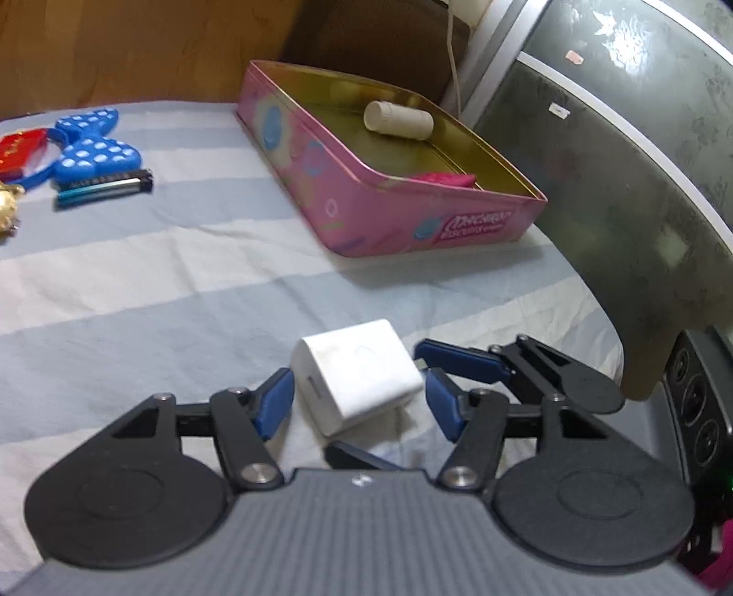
1. How far off is the white charger at [360, 375] from whoever took this picture? A rough figure will do.
16 cm
2. dist the striped cloth at [160, 284] to the white charger at [360, 375]? A rough figure will do.
12 cm
3. Let me check the distance from the spot at pixel [603, 428] to the spot at pixel [132, 177]. A rough figure will do.
29 cm
4. Is the gap between the camera and the striped cloth at [160, 284] smaller than 7.2 cm? Yes or no?
no
5. How far from the camera would you say the spot at pixel [502, 136] is? A rough figure will do.
57 cm
6. I want to know how far the spot at pixel [132, 177] is from the camera. A rough figure will do.
20 cm
7. How far does the camera sit from the spot at pixel [217, 367]? A rough figure will do.
15 cm
8. Distance of the spot at pixel [617, 137] relative to the spot at pixel [412, 143]? A rough figure will do.
36 cm
